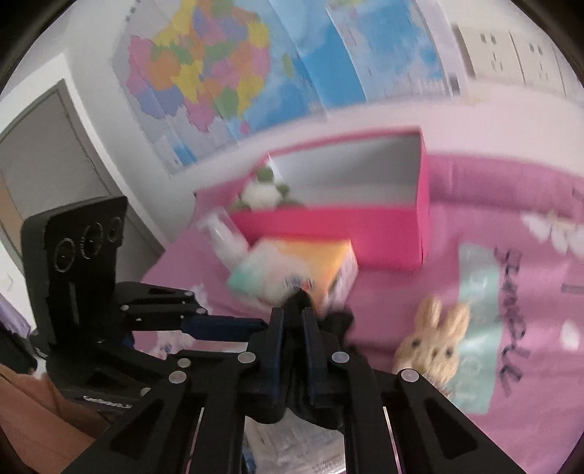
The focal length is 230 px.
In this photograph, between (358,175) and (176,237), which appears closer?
(358,175)

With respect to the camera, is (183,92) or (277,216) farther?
(183,92)

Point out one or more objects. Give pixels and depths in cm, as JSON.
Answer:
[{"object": "white bottle", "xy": [226, 241], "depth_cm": 27.1}, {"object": "beige plush bunny", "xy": [435, 342], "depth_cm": 12.8}]

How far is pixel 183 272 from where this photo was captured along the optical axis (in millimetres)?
433

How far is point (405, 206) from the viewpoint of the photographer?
16.2cm

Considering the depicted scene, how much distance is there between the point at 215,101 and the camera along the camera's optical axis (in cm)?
39.9

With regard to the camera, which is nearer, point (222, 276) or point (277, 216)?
point (277, 216)

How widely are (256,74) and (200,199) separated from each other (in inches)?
17.37

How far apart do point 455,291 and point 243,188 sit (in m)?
0.337

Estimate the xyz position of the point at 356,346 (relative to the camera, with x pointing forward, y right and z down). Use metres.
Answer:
(0.189, 0.057, 0.082)

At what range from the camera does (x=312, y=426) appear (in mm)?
149

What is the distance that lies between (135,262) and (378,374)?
1.578 metres

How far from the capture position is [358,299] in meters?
0.228

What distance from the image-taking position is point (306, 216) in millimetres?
228

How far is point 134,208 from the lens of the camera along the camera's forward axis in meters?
1.194

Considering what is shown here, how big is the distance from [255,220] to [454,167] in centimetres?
30.0

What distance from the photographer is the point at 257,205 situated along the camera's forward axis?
1.026 ft

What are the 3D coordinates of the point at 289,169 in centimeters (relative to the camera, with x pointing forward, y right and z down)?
(41.0, -0.8, -16.8)
